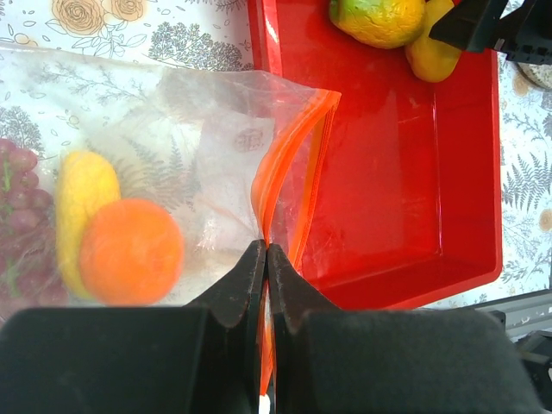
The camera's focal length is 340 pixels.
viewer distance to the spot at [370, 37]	35.9 centimeters
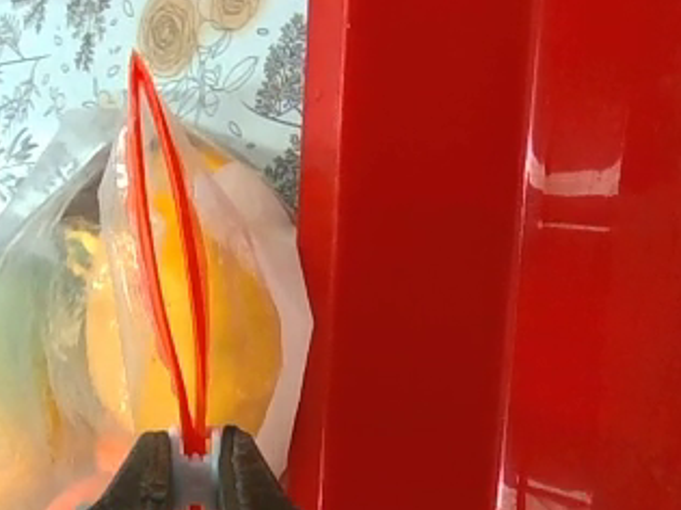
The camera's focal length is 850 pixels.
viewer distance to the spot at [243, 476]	11.6 centimeters
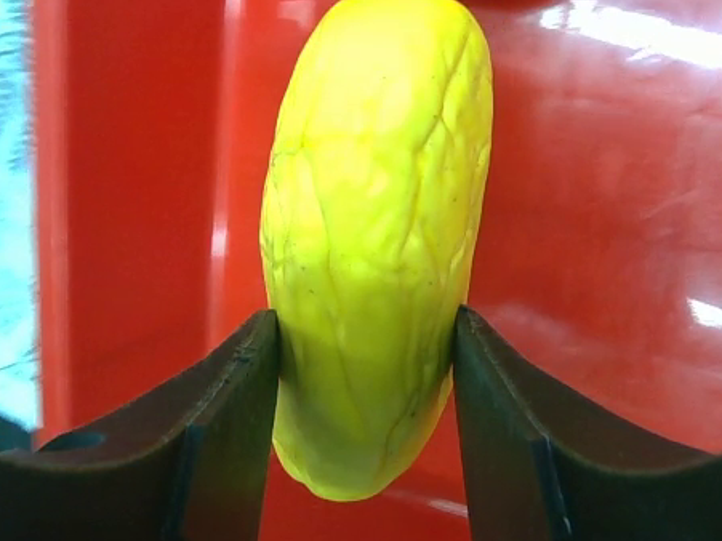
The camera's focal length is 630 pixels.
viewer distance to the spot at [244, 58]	23.5 centimeters
